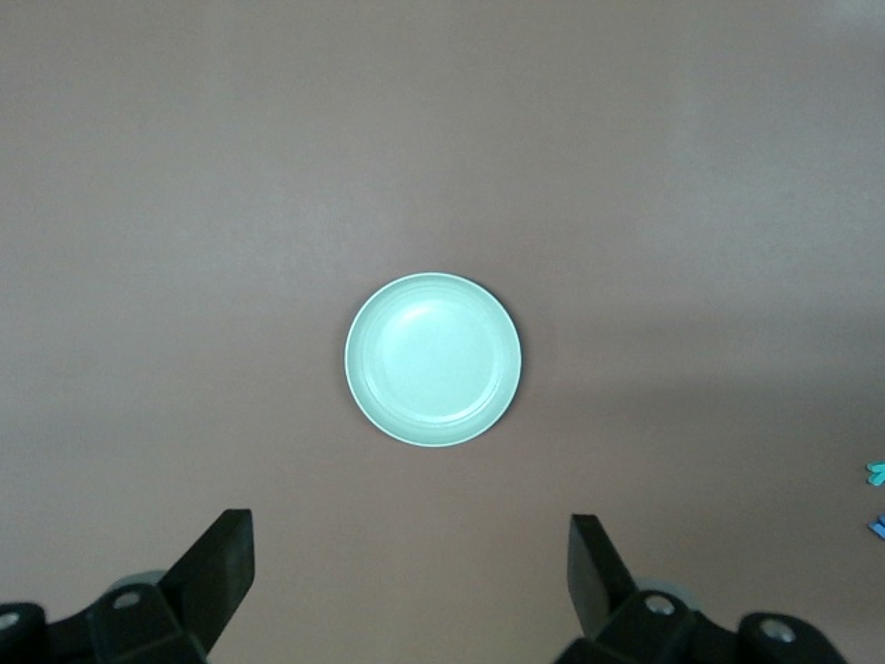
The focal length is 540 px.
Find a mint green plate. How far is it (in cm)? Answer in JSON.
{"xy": [432, 352], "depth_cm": 63.1}
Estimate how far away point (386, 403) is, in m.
0.637
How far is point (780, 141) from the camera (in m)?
0.589
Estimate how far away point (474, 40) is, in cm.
59.2
